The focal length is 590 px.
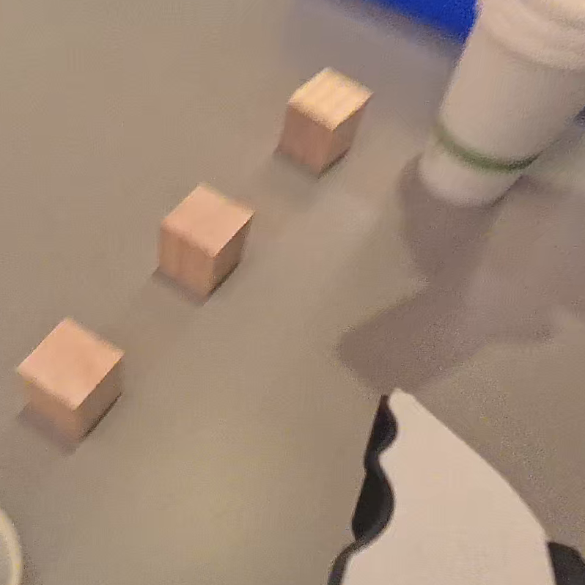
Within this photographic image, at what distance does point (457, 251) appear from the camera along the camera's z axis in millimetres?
442

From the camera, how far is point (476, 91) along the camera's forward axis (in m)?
0.414

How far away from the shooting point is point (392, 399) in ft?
0.404

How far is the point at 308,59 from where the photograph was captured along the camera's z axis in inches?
21.25

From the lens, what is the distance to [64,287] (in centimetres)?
35.4

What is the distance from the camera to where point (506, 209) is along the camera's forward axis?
18.78 inches

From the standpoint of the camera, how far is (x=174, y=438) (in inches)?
12.20

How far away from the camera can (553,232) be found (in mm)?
471

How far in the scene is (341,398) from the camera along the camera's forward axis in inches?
13.83
